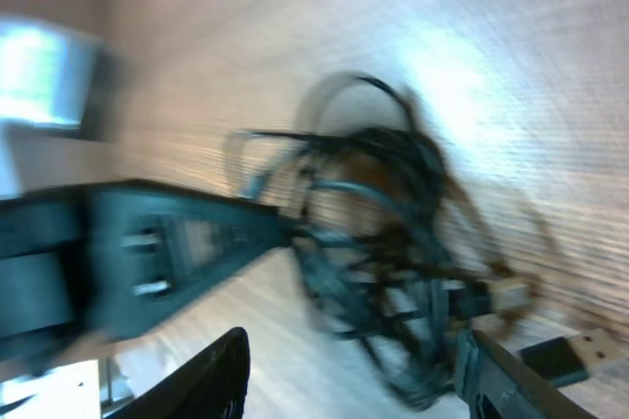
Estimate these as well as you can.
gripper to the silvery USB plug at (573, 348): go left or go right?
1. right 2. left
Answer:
1
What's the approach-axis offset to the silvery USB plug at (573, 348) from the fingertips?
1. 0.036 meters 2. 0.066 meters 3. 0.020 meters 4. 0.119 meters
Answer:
3
